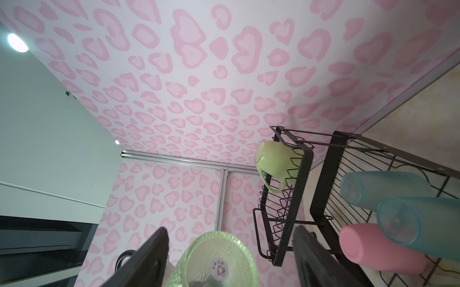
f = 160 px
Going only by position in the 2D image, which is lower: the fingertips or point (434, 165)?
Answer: The fingertips are lower in the 2D image.
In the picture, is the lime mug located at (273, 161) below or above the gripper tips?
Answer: The lime mug located at (273, 161) appears above the gripper tips in the picture.
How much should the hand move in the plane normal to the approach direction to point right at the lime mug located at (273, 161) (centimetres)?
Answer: Move the gripper 10.5 centimetres to the right and 10.7 centimetres down.
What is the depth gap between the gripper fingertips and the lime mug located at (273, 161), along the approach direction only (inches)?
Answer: Estimated 9.5 inches.
